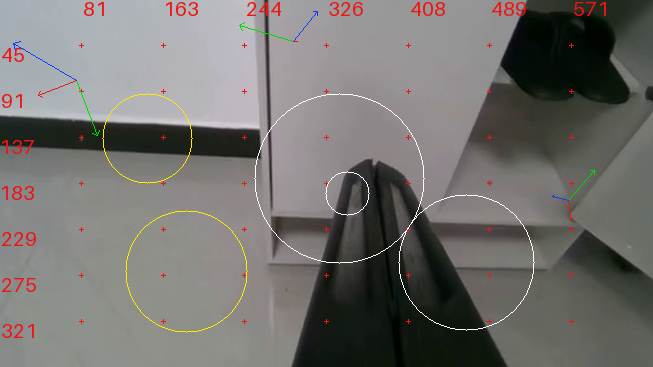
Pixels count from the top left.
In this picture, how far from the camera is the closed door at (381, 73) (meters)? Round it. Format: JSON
{"result_m": 0.48}
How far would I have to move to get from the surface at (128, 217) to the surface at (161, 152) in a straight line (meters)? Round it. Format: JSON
{"result_m": 0.17}
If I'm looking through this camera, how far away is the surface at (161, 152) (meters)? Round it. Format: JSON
{"result_m": 0.89}
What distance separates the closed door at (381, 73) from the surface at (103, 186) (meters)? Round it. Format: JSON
{"result_m": 0.64}
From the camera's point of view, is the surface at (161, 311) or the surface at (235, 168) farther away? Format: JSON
{"result": "surface at (235, 168)"}
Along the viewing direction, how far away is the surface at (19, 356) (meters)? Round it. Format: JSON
{"result_m": 0.62}
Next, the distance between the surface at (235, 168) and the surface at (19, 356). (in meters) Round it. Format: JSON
{"result_m": 0.48}
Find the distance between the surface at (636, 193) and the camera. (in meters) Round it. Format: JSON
{"result_m": 0.60}
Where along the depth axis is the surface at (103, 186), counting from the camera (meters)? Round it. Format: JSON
{"result_m": 0.83}
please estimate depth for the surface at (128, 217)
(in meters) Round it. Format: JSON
{"result_m": 0.79}
